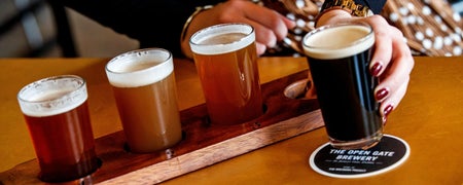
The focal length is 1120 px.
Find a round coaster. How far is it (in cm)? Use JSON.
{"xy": [360, 158], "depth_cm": 104.9}
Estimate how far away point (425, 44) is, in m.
1.38
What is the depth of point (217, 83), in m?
1.11
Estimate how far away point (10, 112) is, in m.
1.30
